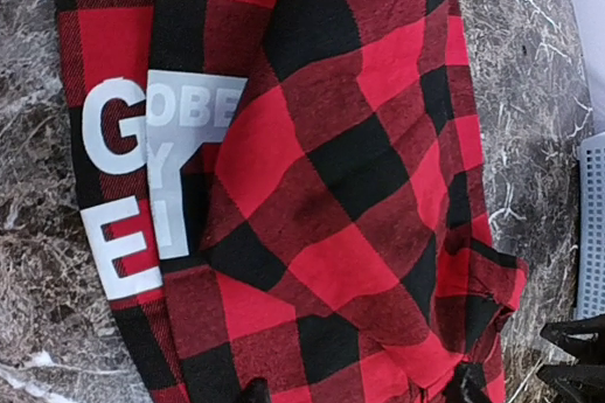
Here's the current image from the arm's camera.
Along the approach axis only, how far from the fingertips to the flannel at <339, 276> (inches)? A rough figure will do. 3 in in the pointing direction.
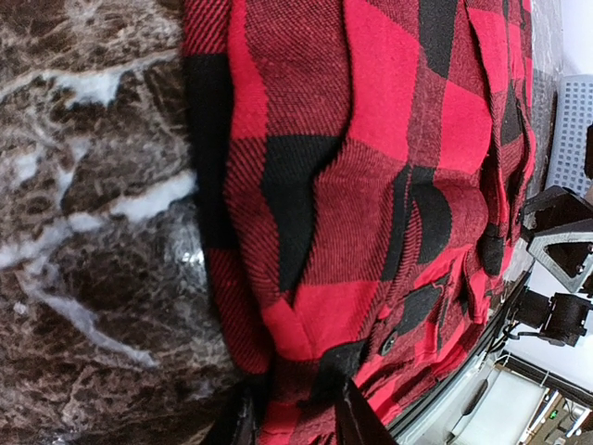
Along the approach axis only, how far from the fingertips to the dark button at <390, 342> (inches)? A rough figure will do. 1 in in the pointing direction.
